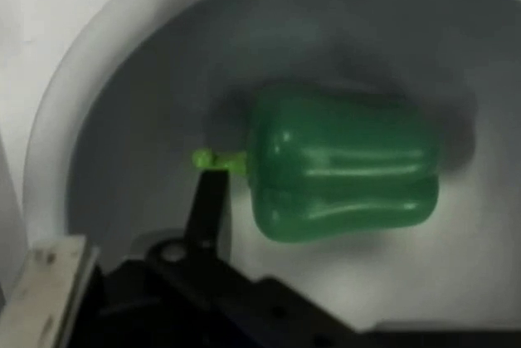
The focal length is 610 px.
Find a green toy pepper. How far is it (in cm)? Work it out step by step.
Location: (344, 164)
Opposite edges: (194, 165), (436, 165)
Span in pixels = 436 - 194 = 242 px
Actual span: about 5.9 cm
Depth = focal length * actual span / span in pixels = 610 * 5.9 / 242 = 14.9 cm
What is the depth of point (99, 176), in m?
0.148
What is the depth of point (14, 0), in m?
0.133
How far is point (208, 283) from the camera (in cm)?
10.4
